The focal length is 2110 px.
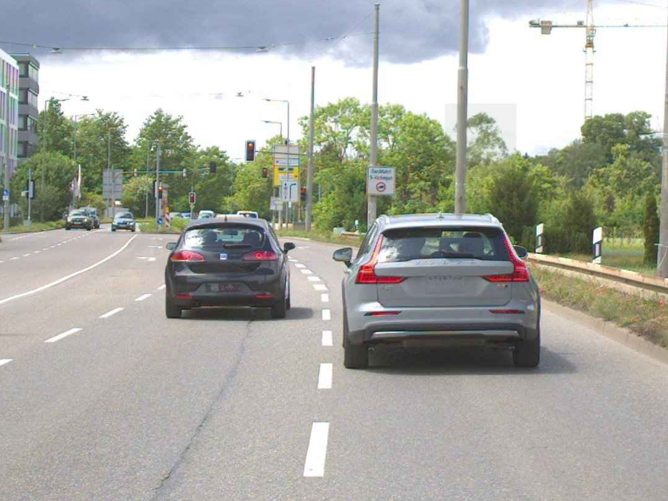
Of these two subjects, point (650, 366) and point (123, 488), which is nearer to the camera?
point (123, 488)

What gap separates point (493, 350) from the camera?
19079 millimetres

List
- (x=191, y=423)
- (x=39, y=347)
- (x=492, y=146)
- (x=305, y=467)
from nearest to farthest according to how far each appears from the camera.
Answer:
(x=305, y=467)
(x=191, y=423)
(x=39, y=347)
(x=492, y=146)

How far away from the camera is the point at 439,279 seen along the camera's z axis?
61.4 ft

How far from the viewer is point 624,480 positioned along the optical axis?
11853mm

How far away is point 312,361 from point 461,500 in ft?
33.3

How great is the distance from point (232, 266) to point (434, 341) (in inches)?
424

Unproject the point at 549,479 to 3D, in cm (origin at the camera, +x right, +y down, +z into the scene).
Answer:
(121, 128, 1188)

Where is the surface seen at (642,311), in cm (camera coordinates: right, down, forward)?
(381, 74, 2611)

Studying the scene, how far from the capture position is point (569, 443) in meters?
13.7

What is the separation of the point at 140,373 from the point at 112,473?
7364mm

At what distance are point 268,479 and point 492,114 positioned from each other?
157 ft

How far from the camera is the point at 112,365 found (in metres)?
20.5

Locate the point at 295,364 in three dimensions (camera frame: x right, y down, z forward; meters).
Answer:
(-0.38, 1.11, 20.70)

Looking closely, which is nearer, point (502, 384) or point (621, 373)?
point (502, 384)

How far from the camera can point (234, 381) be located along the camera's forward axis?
18862 millimetres

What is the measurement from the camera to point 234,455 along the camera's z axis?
13.0 meters

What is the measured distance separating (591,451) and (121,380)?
258 inches

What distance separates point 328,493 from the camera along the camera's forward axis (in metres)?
11.3

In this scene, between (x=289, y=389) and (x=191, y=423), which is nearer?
(x=191, y=423)

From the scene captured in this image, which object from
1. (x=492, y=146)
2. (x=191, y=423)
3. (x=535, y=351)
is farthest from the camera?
(x=492, y=146)

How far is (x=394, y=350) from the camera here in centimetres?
1945

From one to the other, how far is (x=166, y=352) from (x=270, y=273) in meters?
6.97
